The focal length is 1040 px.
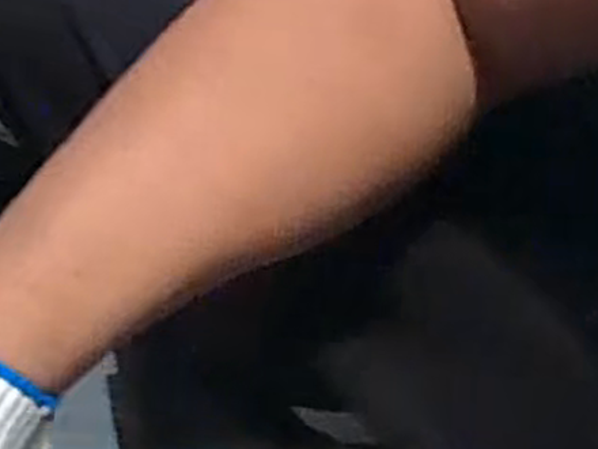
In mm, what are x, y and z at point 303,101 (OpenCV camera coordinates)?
(2, -38, 331)

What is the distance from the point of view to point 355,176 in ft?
1.11

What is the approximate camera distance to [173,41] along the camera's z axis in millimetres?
347

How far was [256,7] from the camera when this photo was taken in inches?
13.49

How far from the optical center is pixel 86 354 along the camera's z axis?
1.018 ft

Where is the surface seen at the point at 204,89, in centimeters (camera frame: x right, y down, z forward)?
(-2.9, -4.1, 33.1)

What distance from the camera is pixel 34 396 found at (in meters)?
0.30

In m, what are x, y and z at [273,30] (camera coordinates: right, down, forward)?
(-0.008, -0.061, 0.338)

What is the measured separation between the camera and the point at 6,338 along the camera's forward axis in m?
0.30

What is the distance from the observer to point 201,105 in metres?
0.33

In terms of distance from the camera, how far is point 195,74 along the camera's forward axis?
0.33 metres

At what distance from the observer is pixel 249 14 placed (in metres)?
0.34
